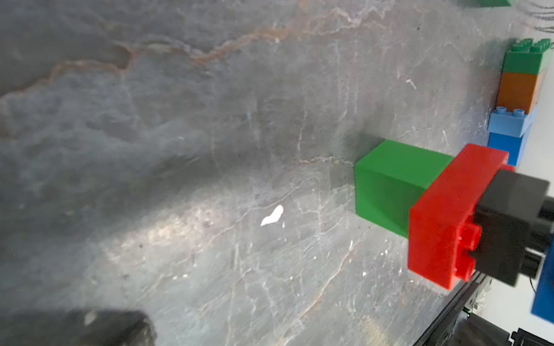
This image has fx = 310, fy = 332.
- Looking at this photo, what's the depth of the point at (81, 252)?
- 82mm
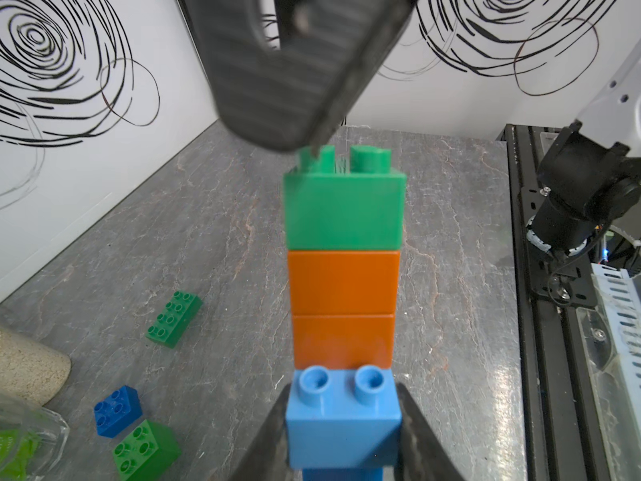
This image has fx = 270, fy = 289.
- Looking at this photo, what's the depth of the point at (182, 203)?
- 542mm
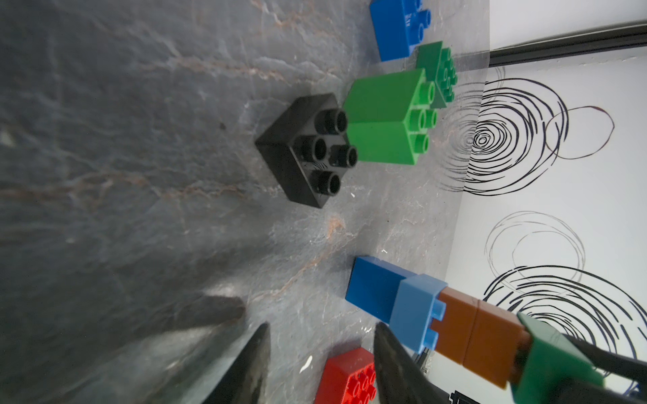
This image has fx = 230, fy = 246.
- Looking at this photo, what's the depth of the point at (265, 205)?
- 95mm
